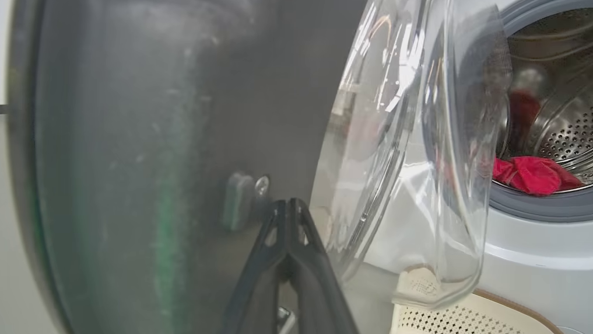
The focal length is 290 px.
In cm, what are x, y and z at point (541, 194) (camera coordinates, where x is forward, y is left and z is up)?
(46.4, -40.2, -4.6)

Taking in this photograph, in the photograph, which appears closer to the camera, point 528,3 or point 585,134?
point 528,3

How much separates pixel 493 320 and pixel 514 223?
18.9cm

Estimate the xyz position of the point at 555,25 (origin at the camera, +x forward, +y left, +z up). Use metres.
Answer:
(0.534, -0.507, 0.276)

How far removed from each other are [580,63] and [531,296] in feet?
1.57

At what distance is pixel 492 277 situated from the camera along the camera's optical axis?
498 millimetres

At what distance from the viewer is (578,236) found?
0.42 metres

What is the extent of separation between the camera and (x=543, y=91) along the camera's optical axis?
0.62 meters

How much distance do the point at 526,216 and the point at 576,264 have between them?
0.10 metres

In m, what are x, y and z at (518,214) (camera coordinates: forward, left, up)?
(0.455, -0.353, -0.075)

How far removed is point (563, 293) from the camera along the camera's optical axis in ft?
1.48

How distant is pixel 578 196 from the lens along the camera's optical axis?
0.43 meters

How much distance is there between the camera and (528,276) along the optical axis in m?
0.47

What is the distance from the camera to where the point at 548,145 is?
2.189ft

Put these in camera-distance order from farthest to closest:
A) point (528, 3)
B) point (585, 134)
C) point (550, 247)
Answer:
point (585, 134) → point (550, 247) → point (528, 3)

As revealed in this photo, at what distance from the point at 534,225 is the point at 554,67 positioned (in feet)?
1.25

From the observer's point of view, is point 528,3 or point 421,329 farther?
point 421,329

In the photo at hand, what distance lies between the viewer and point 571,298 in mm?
447

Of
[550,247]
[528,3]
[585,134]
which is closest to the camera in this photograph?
[528,3]

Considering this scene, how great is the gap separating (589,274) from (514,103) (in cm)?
39.1

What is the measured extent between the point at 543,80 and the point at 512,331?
0.52 meters

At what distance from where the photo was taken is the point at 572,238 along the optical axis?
0.43 m
